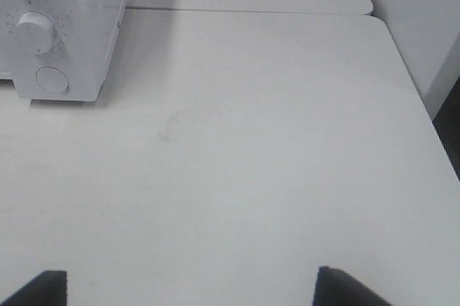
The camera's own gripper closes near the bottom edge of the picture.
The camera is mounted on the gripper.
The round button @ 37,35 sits 43.4 cm from the camera.
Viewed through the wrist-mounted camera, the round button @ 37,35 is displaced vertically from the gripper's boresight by 5.7 cm up.
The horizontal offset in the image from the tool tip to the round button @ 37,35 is 14.3 cm left.
